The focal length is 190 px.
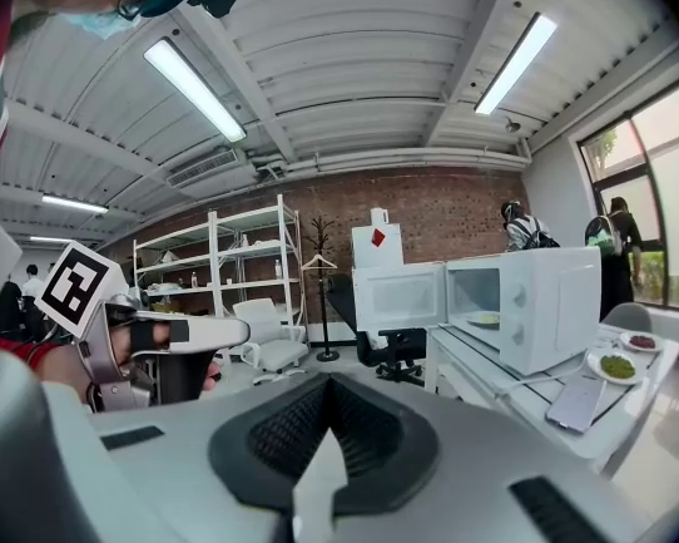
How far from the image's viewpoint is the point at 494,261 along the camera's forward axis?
0.387 m

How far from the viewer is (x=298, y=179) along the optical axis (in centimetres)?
263.8

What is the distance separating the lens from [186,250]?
8.901 feet

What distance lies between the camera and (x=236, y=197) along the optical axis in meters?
2.705

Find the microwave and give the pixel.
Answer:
(530, 300)

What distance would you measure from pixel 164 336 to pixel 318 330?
2.459 meters

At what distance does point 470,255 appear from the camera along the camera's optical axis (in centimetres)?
234.9

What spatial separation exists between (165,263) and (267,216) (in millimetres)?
1771

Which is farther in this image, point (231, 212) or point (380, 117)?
point (231, 212)

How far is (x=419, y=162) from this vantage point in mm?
2325

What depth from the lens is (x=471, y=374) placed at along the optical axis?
37.7cm

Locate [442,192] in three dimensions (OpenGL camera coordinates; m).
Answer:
(1.470, 1.129, -2.441)

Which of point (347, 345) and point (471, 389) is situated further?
point (347, 345)

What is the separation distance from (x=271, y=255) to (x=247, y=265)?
42.0 cm

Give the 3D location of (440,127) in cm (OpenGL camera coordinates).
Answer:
(120.0, 170.7, -181.9)

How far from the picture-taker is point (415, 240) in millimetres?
2451

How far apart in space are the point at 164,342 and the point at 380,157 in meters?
2.731

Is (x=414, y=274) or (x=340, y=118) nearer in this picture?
(x=414, y=274)
